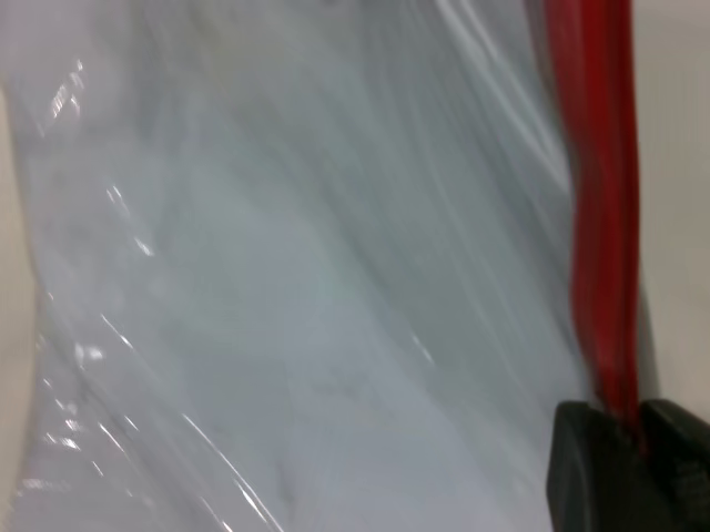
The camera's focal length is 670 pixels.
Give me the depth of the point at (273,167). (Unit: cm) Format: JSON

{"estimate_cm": 25.0}

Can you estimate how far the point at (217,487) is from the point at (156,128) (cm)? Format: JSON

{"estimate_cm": 13.7}

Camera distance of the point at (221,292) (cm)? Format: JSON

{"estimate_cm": 24.7}

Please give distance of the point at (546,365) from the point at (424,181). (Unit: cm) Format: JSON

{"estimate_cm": 7.4}

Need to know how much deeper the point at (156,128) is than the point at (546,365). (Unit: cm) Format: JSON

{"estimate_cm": 5.2}

